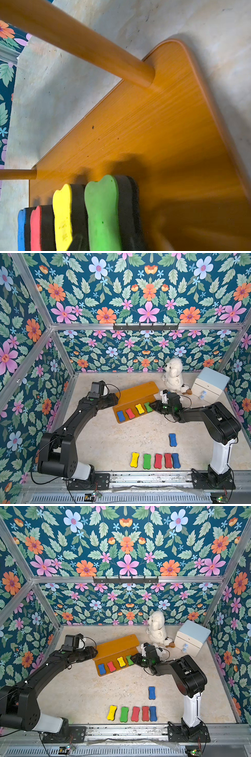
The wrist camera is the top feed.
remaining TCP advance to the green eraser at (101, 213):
2.0 centimeters
